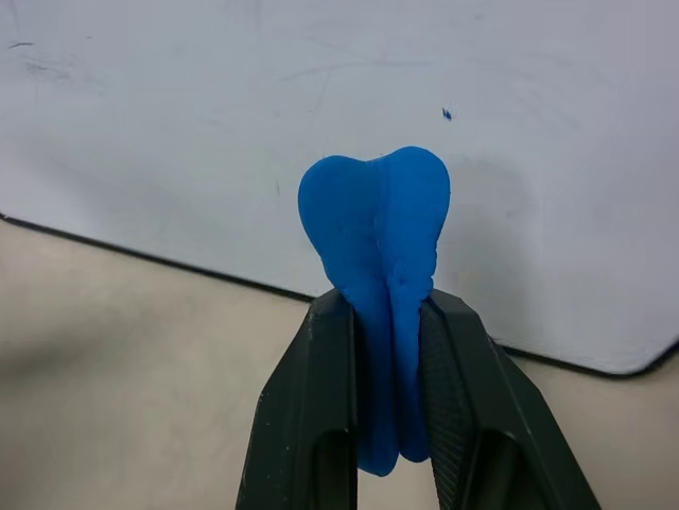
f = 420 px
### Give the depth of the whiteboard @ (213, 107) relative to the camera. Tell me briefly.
Its depth is about 153 mm.

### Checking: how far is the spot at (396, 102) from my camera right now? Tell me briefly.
It's about 132 mm away.

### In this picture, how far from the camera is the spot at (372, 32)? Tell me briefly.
Depth: 120 mm.

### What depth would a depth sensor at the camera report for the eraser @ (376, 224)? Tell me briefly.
Close to 90 mm.

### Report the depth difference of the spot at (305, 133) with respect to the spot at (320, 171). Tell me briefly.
The spot at (305, 133) is farther by 60 mm.

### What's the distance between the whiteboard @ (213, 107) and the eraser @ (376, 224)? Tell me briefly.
Best guess: 96 mm.

